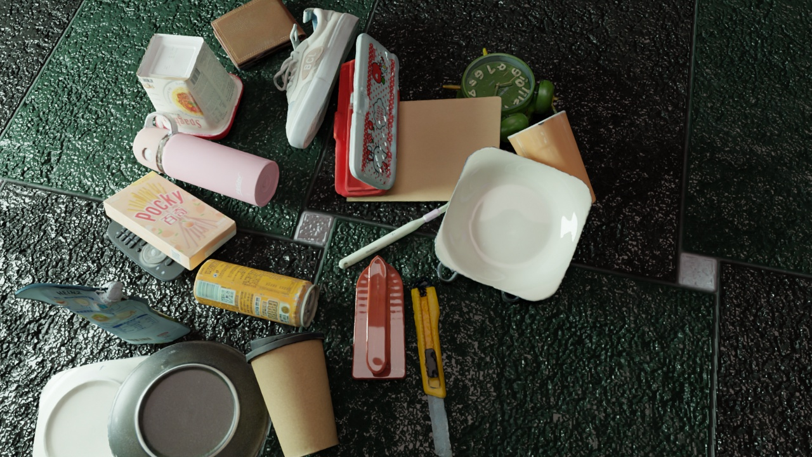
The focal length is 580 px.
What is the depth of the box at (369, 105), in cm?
76.8
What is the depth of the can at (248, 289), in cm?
72.8
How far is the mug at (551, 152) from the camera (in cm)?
74.9
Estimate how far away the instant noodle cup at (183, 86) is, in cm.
82.8
